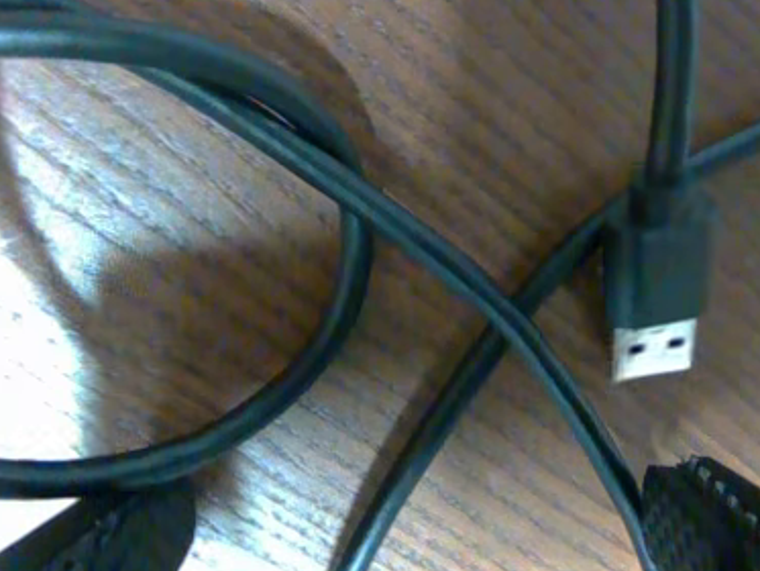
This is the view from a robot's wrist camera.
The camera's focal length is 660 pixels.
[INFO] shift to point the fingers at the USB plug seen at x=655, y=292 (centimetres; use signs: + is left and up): [-3.5, 2.9]
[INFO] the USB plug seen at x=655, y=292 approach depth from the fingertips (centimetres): 1.1
